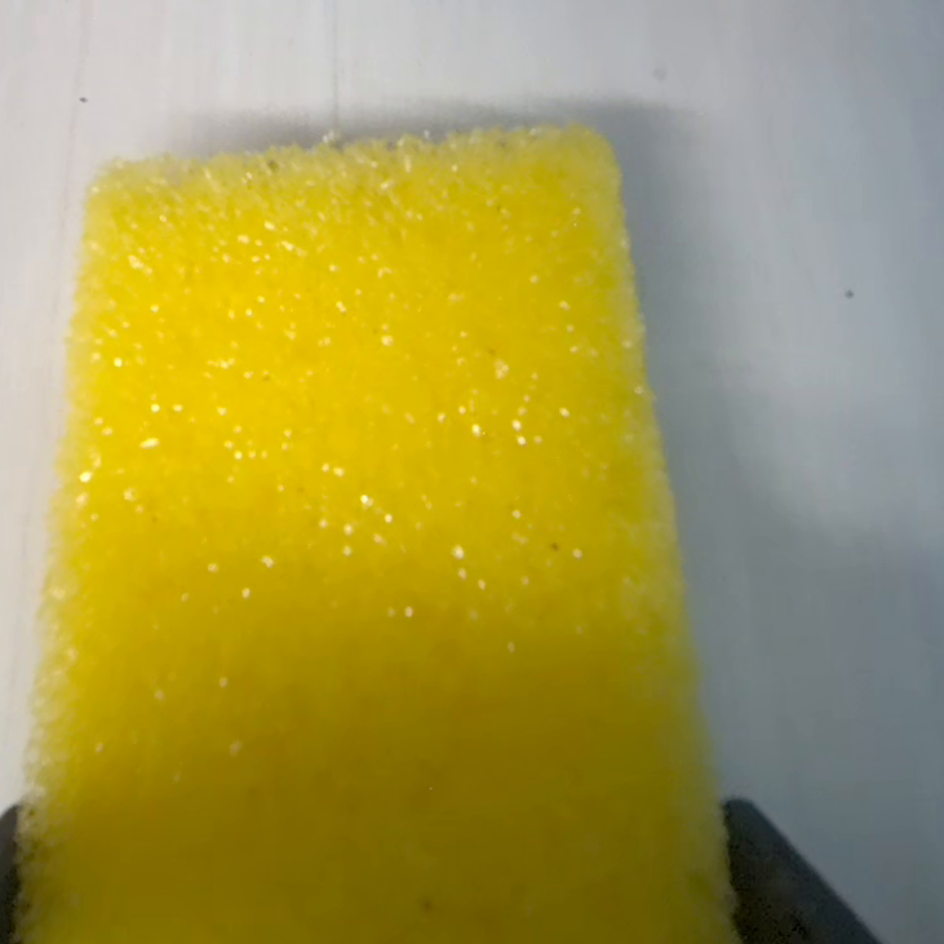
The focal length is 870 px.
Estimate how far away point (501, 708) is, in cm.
8.4
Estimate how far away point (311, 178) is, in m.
0.108
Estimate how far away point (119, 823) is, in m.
0.082
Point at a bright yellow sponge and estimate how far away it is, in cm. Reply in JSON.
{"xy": [372, 922], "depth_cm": 7.8}
